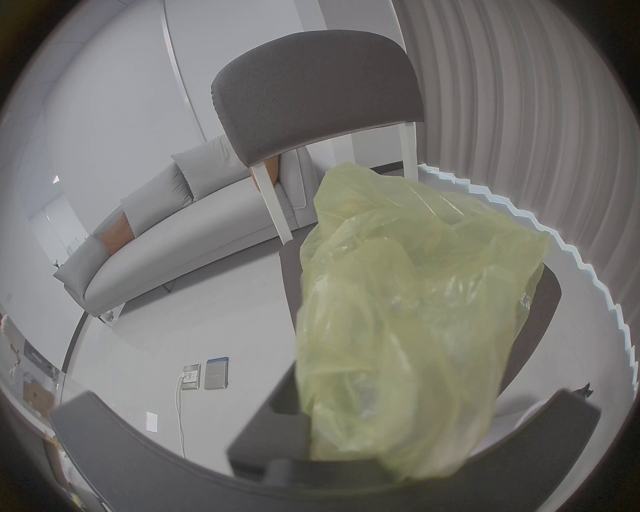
Weighing the surface at (342, 120) against the surface at (179, 210) for camera distance, the nearer is the surface at (342, 120).
Going straight from the surface at (178, 368) to the surface at (457, 177) covers 243.0 cm.
The additional distance from the camera to the surface at (182, 180), beyond the surface at (178, 368), is 42.9 cm.
The distance of the surface at (342, 120) from the surface at (197, 281) is about 129.3 cm.
Depth comparison of the surface at (457, 177) and the surface at (197, 281): the farther is the surface at (457, 177).
